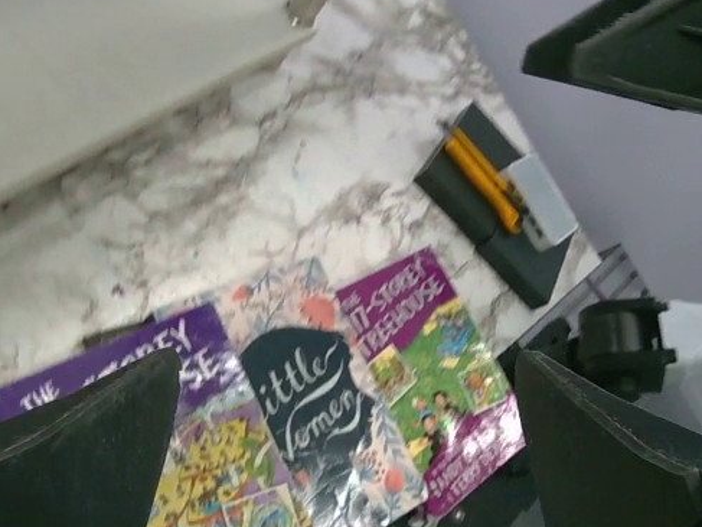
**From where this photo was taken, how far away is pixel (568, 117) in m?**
0.771

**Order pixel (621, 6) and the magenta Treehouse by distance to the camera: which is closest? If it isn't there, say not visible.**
pixel (621, 6)

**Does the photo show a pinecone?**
No.

